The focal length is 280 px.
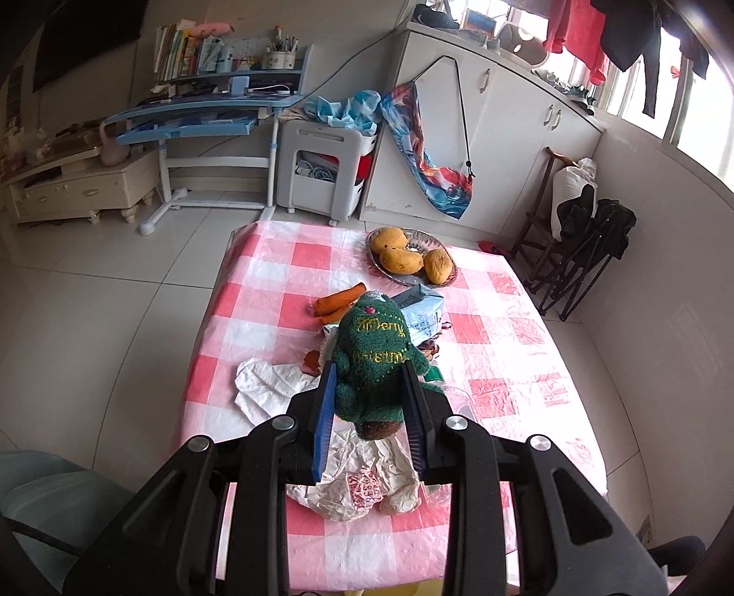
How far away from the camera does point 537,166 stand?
114.1cm

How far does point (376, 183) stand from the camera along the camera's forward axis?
3.955ft

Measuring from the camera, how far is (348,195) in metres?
1.141

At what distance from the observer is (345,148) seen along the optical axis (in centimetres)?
100.1

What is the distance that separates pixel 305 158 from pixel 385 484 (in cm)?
120.7

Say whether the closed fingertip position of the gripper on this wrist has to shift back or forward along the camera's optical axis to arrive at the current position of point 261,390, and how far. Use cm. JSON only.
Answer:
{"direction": "forward", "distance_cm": 11.0}

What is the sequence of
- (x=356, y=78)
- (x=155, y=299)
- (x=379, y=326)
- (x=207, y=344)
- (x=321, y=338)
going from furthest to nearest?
(x=356, y=78), (x=155, y=299), (x=321, y=338), (x=207, y=344), (x=379, y=326)

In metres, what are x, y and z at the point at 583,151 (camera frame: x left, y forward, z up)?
(-1.195, 1.039, 0.804)

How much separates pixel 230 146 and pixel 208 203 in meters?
0.314

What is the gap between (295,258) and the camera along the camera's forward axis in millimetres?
395

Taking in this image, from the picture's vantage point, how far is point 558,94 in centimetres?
84.1

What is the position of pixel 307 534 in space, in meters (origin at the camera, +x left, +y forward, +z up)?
(0.046, 0.161, -0.186)

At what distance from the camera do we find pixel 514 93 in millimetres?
879

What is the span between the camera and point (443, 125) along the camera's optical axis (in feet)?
3.298

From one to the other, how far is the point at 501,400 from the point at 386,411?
0.827ft

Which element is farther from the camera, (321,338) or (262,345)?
(321,338)

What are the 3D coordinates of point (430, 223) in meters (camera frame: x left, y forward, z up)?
(-0.332, 1.374, 0.377)

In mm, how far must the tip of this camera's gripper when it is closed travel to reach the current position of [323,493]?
127

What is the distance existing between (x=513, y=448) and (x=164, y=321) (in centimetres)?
94.3

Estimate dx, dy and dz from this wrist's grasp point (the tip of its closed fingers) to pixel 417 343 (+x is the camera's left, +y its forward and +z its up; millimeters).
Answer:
(-52, 144, -10)

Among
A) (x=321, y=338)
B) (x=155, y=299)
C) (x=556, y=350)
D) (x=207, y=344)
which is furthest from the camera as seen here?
(x=155, y=299)

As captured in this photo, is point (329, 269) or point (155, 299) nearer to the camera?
point (329, 269)

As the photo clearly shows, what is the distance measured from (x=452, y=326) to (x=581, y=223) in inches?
39.20

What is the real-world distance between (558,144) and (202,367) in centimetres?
164.9

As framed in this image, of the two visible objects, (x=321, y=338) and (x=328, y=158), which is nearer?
(x=321, y=338)

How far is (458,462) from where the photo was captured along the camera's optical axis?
0.203 feet

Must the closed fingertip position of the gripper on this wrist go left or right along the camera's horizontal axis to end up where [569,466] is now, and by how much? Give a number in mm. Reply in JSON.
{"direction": "right", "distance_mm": 53}
